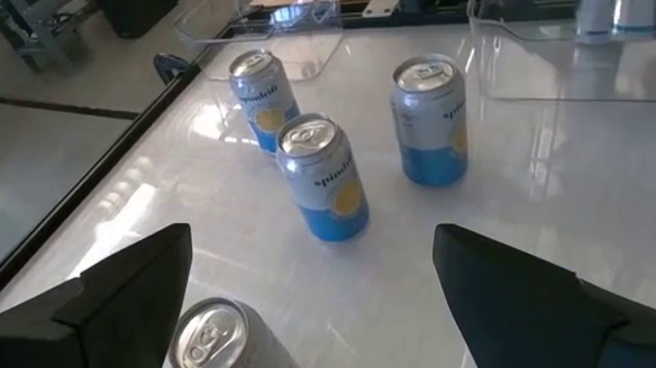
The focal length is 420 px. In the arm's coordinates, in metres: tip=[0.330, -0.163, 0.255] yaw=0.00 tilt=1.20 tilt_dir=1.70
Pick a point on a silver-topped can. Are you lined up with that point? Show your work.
Silver-topped can: at (429, 84)
Going straight down, the gripper lands: below the image
Error right in the image ~ 0.079 m
Error up in the image ~ 0.247 m
Image right, in the arm's axes = (cos(yaw), sin(yaw)) = (cos(0.00), sin(0.00)) = (1.000, 0.000)
Image up, in the arm's axes = (-sin(yaw), cos(yaw)) = (0.000, 1.000)
Move = error right * image right + error up * image up = 0.079 * (1.000, 0.000) + 0.247 * (0.000, 1.000) = (0.079, 0.247) m
New position = tip + move = (0.330, -0.163) + (0.079, 0.247) = (0.409, 0.084) m
Distance to move = sqrt(0.079**2 + 0.247**2) = 0.259 m
Lined up (within 0.02 m)? 0.259 >= 0.02, so no
